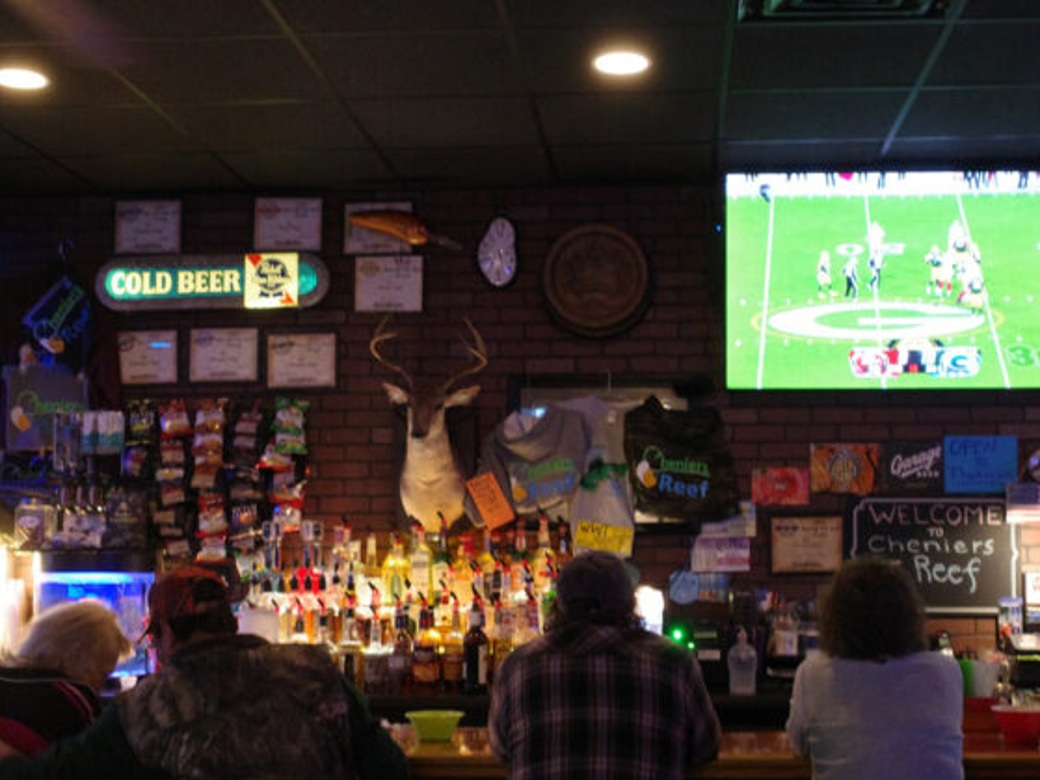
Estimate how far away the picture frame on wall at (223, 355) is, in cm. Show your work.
Endpoints: (188, 355), (259, 355)
Actual size ≈ 35.4 cm
Size in the image = 259 − 188 = 71 px
Focal length ≈ 1270 px
Distance = focal length × actual size ÷ size in the image = 1270 × 35.4 ÷ 71 = 633.2 cm
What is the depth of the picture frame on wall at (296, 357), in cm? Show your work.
Endpoints: (265, 359), (336, 359)
Actual size ≈ 35.3 cm
Size in the image = 336 − 265 = 71 px
Distance = focal length × actual size ÷ size in the image = 1270 × 35.3 ÷ 71 = 631.4 cm
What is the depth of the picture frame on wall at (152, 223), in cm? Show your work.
Endpoints: (114, 227), (182, 227)
Actual size ≈ 34.2 cm
Size in the image = 182 − 114 = 68 px
Distance = focal length × actual size ÷ size in the image = 1270 × 34.2 ÷ 68 = 638.7 cm
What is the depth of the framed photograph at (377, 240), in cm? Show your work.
Endpoints: (343, 212), (412, 212)
Actual size ≈ 34.1 cm
Size in the image = 412 − 343 = 69 px
Distance = focal length × actual size ÷ size in the image = 1270 × 34.1 ÷ 69 = 627.6 cm
